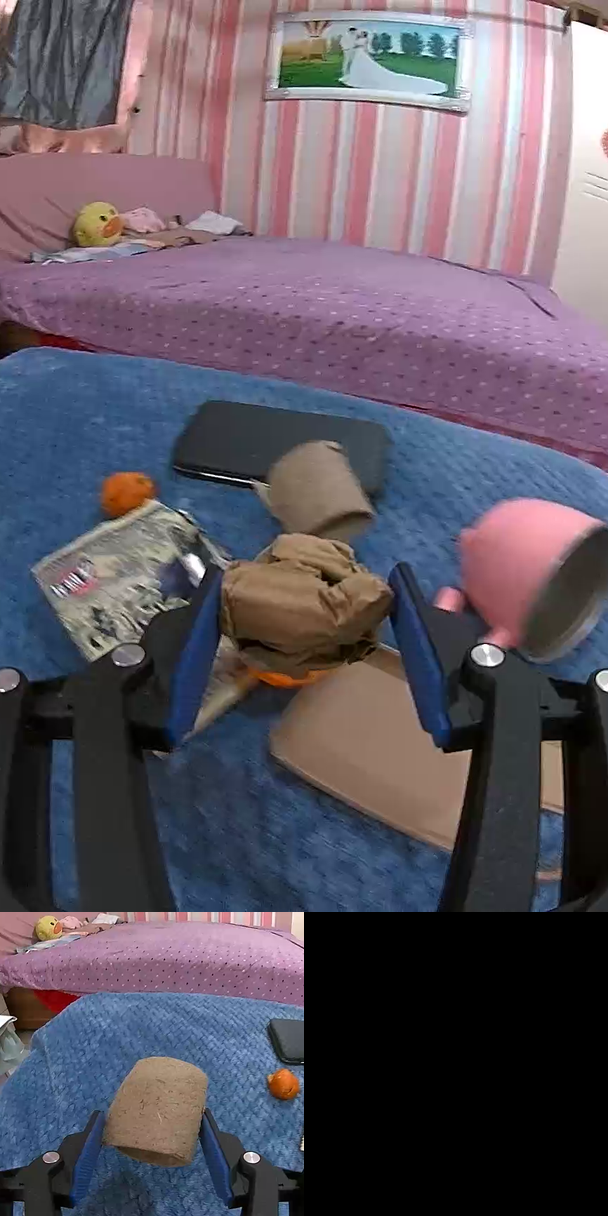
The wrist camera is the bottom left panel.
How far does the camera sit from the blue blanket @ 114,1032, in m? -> 0.308 m
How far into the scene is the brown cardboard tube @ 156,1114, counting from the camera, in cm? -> 10.5 cm
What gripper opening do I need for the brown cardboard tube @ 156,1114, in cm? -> 4.8 cm
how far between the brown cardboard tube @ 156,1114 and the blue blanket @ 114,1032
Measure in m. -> 0.220 m
